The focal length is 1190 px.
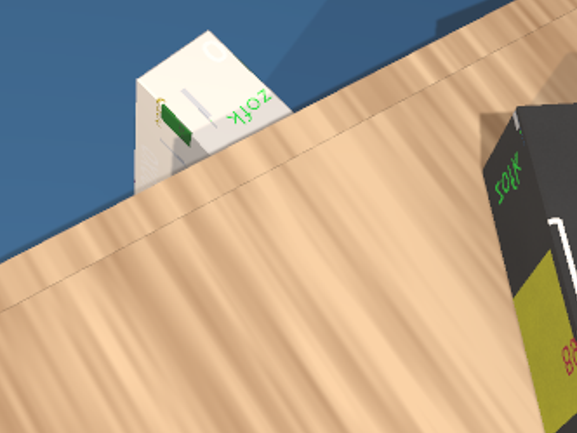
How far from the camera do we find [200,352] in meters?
0.299

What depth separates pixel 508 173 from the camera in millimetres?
310

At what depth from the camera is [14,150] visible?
0.637m

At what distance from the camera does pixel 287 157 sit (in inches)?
12.83

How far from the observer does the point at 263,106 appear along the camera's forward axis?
467 mm

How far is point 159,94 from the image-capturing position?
0.463 meters

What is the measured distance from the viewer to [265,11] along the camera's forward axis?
0.697 m
